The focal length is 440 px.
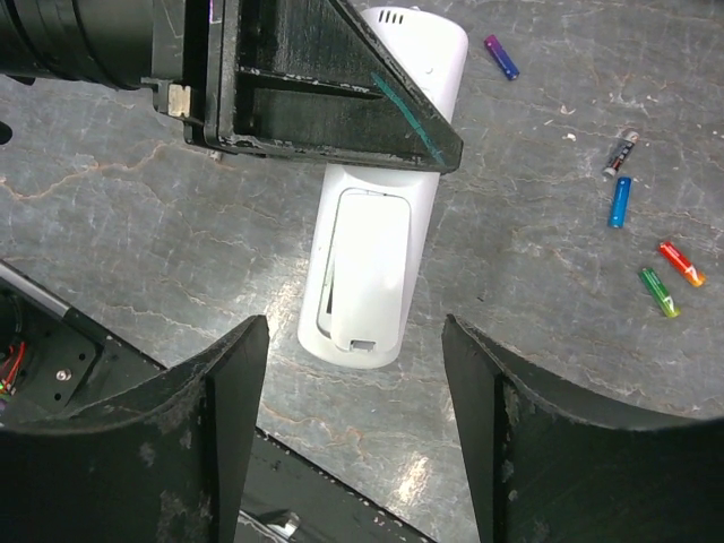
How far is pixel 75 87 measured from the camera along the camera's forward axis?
0.429 meters

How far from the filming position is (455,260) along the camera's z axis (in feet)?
1.234

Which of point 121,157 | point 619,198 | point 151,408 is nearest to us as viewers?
point 151,408

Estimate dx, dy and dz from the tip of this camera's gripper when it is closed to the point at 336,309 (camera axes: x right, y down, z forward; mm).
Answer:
(-7, -4, 24)

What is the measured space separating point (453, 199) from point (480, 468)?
0.986 feet

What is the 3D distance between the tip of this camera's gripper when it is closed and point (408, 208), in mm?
52

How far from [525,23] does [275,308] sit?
340 millimetres

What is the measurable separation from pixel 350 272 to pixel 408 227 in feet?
0.093

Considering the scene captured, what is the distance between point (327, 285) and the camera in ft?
0.590

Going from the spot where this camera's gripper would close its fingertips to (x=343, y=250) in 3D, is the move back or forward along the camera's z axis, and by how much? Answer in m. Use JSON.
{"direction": "forward", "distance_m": 0.022}

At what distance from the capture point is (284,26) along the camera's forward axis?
14.8 cm

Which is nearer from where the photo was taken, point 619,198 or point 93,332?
point 619,198

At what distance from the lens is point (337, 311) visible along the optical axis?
17.4 centimetres

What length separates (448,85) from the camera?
0.534 ft

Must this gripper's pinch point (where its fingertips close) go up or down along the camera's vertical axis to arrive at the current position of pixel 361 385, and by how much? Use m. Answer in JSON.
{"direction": "down", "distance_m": 0.076}

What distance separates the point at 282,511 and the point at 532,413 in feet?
1.142

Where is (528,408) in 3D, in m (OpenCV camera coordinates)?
(0.030, 0.024, 0.078)

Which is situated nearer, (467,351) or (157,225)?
(467,351)

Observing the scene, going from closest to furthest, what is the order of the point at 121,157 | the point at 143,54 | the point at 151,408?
the point at 151,408, the point at 143,54, the point at 121,157

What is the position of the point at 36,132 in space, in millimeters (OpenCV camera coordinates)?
(-316, -136, 427)

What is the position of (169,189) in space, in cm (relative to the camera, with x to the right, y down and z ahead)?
(-17.7, -7.6, 40.7)

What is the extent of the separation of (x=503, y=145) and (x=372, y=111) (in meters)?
0.264

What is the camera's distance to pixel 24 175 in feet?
1.387

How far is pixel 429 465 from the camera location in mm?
359

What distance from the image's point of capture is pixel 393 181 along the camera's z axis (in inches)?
6.68

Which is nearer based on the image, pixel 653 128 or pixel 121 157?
pixel 653 128

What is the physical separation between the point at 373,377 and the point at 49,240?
0.329m
